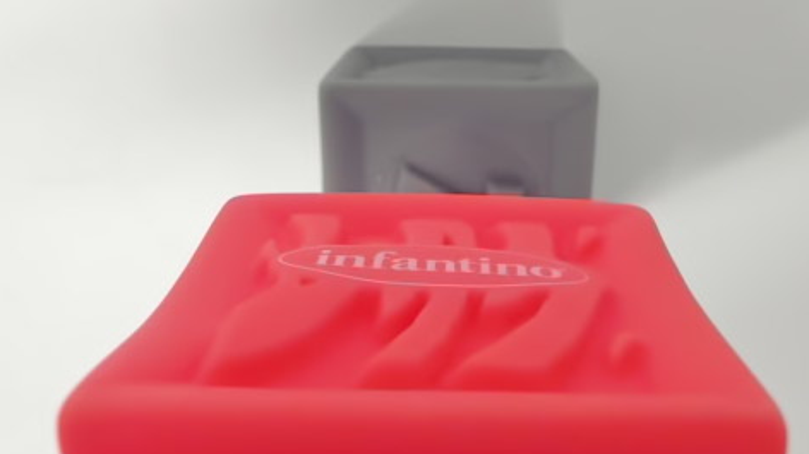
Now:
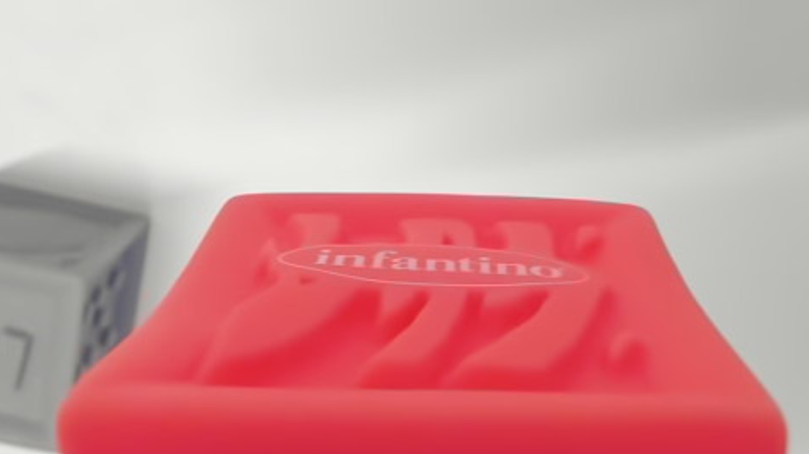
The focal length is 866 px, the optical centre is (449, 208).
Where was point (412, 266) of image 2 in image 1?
moved
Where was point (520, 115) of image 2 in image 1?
out of view
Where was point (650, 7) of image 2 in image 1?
out of view
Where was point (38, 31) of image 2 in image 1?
out of view
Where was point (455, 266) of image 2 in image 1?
moved
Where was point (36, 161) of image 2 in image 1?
[418, 7]
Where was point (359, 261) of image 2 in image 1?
moved
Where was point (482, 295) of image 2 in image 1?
moved
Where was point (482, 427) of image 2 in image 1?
moved
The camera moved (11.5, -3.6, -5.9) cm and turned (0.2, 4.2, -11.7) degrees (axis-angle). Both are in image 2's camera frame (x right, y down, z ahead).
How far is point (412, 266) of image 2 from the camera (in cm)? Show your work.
Same point in image 1: it moved, so can't triangulate
Depth ≈ 9.2 cm
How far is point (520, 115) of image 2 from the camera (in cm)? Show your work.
Same point in image 1: out of view, so can't triangulate
Depth ≈ 26.6 cm
